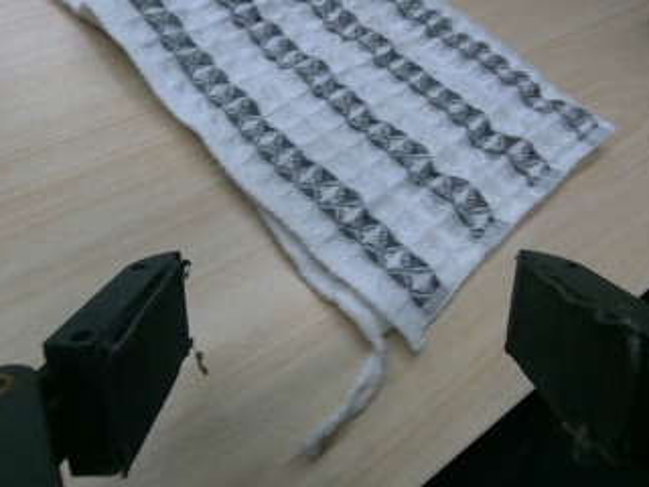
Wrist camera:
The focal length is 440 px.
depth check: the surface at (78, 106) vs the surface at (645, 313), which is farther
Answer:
the surface at (78, 106)
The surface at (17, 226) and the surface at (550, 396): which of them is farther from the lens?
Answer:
the surface at (17, 226)
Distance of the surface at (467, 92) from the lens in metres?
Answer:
about 0.183 m
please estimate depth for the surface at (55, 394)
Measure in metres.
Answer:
about 0.063 m
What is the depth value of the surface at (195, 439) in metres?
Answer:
about 0.110 m
